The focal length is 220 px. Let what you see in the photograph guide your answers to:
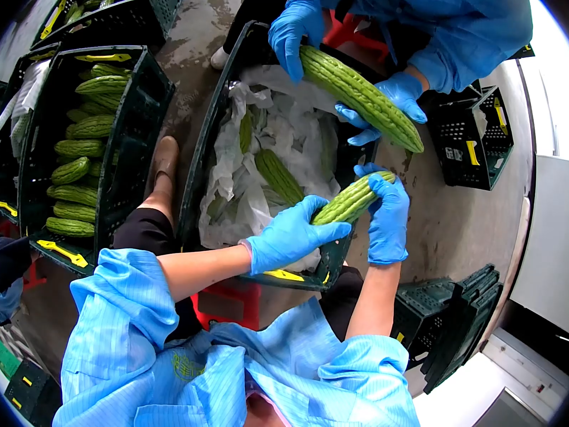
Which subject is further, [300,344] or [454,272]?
[454,272]

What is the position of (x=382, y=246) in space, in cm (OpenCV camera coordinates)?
(14.2, 4.7, 29.2)

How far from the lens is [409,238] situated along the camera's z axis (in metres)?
0.941

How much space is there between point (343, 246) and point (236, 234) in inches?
12.31

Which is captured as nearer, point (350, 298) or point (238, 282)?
point (350, 298)

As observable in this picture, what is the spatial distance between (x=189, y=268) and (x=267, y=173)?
0.402 meters

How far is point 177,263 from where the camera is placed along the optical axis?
9.78 inches

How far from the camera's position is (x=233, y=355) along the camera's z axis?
22.5 centimetres

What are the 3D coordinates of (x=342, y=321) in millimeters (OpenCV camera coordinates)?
(109, 203, 368)

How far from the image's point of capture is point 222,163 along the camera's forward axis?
1.678 ft

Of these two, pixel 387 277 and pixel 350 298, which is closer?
pixel 387 277

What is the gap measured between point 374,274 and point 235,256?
0.215 meters

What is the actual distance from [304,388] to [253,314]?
45.3 centimetres

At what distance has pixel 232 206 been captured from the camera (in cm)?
65.2

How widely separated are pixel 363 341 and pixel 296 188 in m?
0.438

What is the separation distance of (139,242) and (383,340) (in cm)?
41.0

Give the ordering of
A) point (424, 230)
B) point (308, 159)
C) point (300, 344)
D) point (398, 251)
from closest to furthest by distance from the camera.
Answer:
point (398, 251) < point (300, 344) < point (308, 159) < point (424, 230)

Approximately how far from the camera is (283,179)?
2.001ft

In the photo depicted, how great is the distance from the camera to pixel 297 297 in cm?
83.6

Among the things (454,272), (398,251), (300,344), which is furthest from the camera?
(454,272)

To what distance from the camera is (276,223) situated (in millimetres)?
317

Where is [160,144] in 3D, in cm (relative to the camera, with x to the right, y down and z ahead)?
(-41.2, -23.0, 62.0)

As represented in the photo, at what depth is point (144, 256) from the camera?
218 mm
